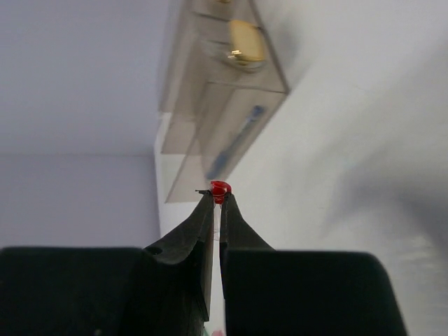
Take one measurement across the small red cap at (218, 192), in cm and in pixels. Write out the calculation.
Real size ~ 1.1 cm
Endpoints: (211, 192), (231, 192)
Apparent size = 231 - 211 = 20 px
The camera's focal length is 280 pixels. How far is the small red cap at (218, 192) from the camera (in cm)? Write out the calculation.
Depth = focal length * real size / apparent size = 280 * 1.1 / 20 = 15.4 cm
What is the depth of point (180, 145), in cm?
40.4
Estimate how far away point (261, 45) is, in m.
0.21
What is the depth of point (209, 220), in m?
0.11
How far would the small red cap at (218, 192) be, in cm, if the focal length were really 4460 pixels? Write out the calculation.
Depth = focal length * real size / apparent size = 4460 * 1.1 / 20 = 245.3 cm
